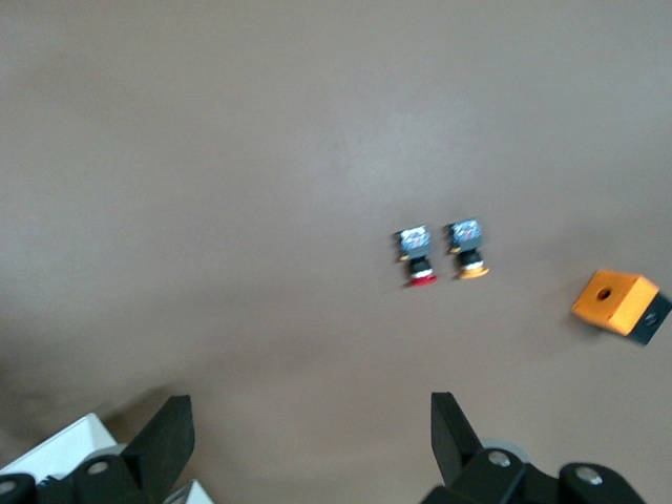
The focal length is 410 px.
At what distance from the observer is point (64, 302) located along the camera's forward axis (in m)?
0.52

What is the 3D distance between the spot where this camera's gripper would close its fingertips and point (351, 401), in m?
0.43

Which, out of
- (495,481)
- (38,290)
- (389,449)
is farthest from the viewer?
(389,449)

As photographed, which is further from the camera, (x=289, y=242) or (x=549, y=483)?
(x=289, y=242)

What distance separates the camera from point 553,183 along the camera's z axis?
1.890 feet

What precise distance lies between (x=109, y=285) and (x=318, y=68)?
1.275 feet

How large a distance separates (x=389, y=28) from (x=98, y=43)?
366 mm

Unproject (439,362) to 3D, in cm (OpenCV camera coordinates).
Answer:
(14.4, 15.6, 57.9)

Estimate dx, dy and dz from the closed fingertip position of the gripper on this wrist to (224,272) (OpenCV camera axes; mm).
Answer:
(-140, -35, 371)

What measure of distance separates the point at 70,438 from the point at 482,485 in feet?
1.68

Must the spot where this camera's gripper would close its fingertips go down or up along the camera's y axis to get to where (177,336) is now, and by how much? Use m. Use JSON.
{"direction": "down", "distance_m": 0.050}

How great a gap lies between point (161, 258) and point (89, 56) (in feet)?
0.86

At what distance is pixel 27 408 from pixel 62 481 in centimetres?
54.5

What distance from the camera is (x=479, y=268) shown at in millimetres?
547

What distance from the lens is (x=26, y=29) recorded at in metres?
0.48

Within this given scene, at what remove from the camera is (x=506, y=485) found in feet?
0.31

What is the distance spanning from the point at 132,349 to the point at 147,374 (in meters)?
0.04

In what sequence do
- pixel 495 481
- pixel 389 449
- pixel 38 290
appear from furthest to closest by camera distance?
pixel 389 449, pixel 38 290, pixel 495 481

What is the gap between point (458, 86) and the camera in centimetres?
54.9

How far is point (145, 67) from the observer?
1.651ft

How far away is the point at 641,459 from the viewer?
630mm

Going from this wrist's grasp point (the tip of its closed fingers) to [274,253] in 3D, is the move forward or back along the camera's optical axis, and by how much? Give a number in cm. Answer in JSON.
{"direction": "forward", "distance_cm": 37.7}

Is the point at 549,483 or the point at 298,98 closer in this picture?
the point at 549,483

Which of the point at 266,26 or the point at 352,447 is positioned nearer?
the point at 266,26

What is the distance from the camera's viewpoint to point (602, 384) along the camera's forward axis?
2.008 ft

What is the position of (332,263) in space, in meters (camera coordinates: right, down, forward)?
(-0.008, 0.013, 0.551)

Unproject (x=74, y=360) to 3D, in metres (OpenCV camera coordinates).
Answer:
(-0.342, 0.139, 0.521)
